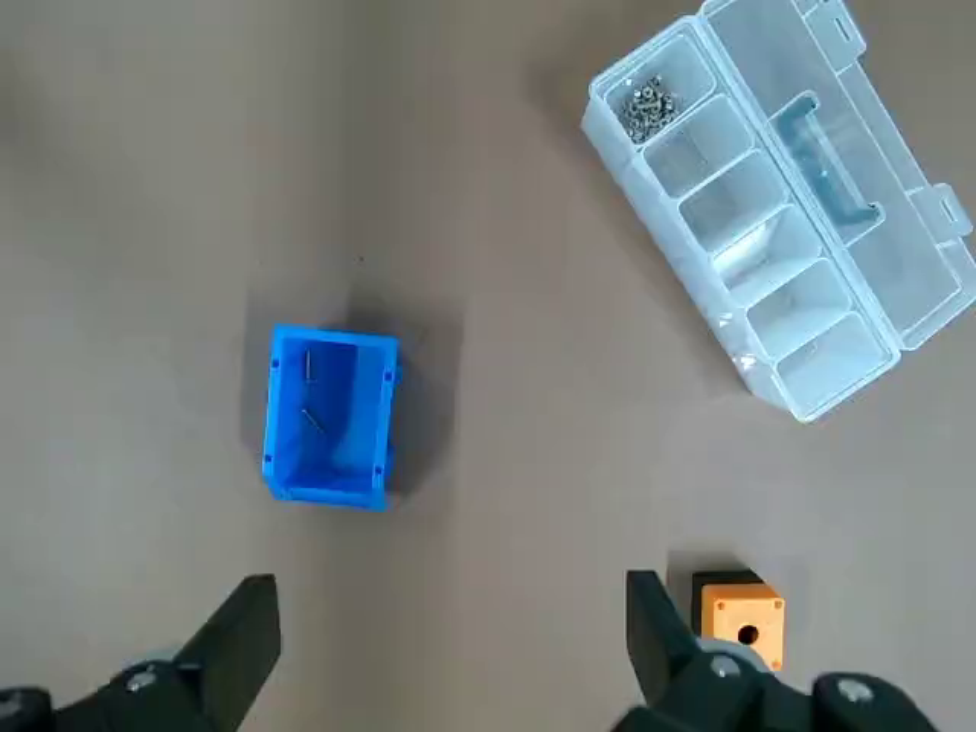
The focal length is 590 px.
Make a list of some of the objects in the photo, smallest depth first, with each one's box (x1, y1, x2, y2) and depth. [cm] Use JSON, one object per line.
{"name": "clear plastic compartment box", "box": [583, 0, 976, 421], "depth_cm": 52.1}
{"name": "orange and black block", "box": [691, 570, 785, 671], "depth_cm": 57.6}
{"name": "blue plastic bin", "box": [262, 325, 398, 511], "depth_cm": 61.2}

